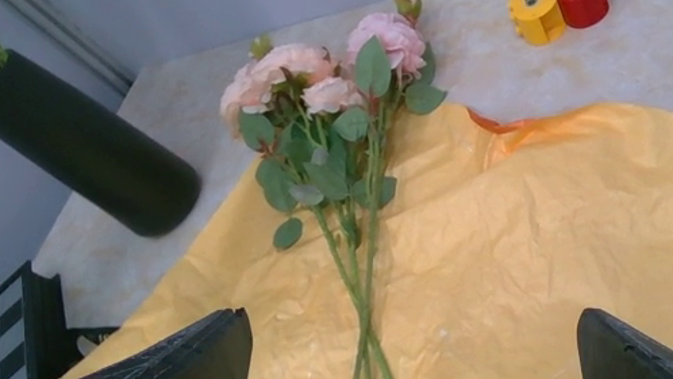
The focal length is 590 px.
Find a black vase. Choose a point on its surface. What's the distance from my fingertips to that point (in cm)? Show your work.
Where the fingertips would meet: at (408, 320), depth: about 14.9 cm
Black vase: at (31, 110), depth: about 51.4 cm
Ahead = object depth - fingertip depth = 51.4 - 14.9 = 36.5 cm
Right of the fingertips: about -34.5 cm
Down from the fingertips: about -13.5 cm
Straight-line distance = sqrt(ahead^2 + right^2 + down^2) = sqrt(36.5^2 + (-34.5)^2 + (-13.5)^2) = 52.0 cm
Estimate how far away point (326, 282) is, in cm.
49.3
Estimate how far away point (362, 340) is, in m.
0.435
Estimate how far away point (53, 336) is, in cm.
61.7
